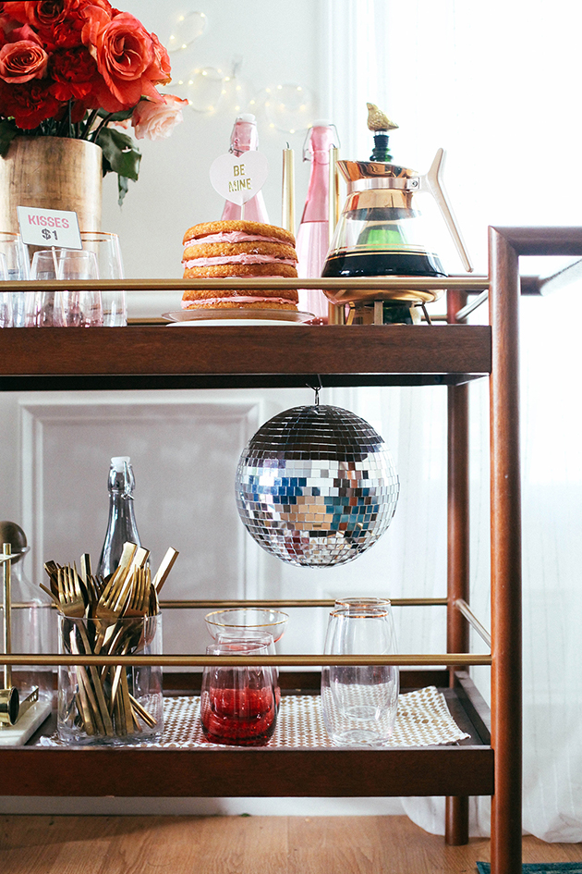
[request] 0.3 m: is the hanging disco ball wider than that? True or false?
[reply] false
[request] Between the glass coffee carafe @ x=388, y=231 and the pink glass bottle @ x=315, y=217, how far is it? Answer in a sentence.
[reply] The segment joining the pink glass bottle @ x=315, y=217 and the glass coffee carafe @ x=388, y=231 has a length of 0.22 m.
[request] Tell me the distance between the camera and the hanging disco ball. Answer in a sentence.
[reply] The depth at the hanging disco ball is 1.33 m.
